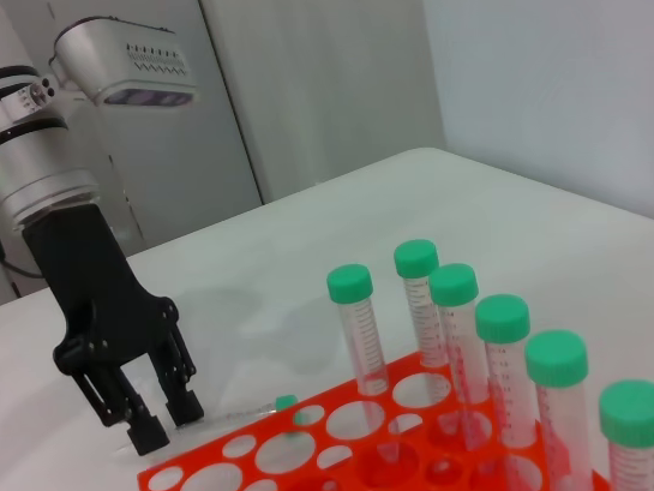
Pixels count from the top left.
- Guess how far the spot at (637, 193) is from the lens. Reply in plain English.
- 61.6 cm.
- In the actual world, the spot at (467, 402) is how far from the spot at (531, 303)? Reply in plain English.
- 19.6 cm
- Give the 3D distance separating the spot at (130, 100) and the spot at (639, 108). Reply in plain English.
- They're about 39.8 cm apart.
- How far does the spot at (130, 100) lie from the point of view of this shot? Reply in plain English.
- About 40.1 cm.
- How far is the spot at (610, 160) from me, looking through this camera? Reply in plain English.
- It's about 62.9 cm away.
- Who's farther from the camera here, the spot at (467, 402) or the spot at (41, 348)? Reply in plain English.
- The spot at (41, 348) is more distant.
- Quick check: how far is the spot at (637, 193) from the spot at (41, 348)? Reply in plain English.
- Roughly 52.3 cm in a straight line.
